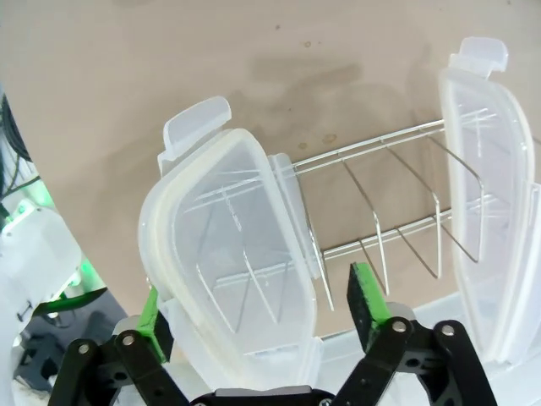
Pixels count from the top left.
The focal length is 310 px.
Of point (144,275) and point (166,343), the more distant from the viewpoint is point (144,275).
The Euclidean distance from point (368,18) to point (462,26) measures 8.9 cm.
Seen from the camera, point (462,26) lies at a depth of 19.2 cm.
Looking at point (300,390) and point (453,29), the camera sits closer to point (300,390).
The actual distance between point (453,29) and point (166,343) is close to 29.4 cm.
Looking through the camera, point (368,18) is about 19.7 cm away.
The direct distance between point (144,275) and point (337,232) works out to 20.6 cm.
